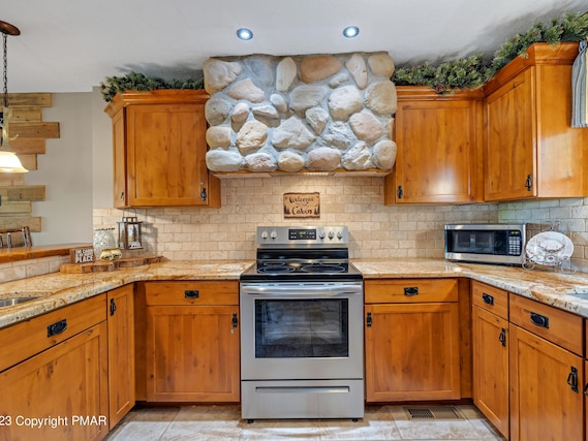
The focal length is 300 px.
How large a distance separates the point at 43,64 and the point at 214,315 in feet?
7.63

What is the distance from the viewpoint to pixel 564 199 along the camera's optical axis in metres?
1.94

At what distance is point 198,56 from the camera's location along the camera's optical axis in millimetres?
2294

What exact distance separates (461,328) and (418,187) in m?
1.07

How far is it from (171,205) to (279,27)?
1.51m

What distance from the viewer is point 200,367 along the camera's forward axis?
2071 mm

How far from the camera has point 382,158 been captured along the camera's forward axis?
224 cm

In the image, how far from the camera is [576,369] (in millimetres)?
1201

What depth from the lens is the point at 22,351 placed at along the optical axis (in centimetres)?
128

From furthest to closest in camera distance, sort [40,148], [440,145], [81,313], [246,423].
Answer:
1. [40,148]
2. [440,145]
3. [246,423]
4. [81,313]

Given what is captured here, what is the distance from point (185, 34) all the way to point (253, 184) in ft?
3.94

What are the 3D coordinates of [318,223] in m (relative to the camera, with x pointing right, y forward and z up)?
(0.23, 2.73, -0.03)

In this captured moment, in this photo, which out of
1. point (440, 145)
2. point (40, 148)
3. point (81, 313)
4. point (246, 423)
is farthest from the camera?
point (40, 148)

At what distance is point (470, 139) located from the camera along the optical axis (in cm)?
234

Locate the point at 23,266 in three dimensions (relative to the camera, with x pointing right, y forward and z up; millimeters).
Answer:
(-1735, 2021, -299)

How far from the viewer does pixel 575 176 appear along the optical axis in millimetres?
1757

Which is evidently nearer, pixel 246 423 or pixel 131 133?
pixel 246 423

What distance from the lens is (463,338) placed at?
6.59ft

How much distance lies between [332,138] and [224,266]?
1.26 meters

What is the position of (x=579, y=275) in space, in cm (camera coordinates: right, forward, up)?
(168, 173, -32)

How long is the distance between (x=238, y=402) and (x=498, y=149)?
253cm

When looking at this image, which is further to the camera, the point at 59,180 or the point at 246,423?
the point at 59,180
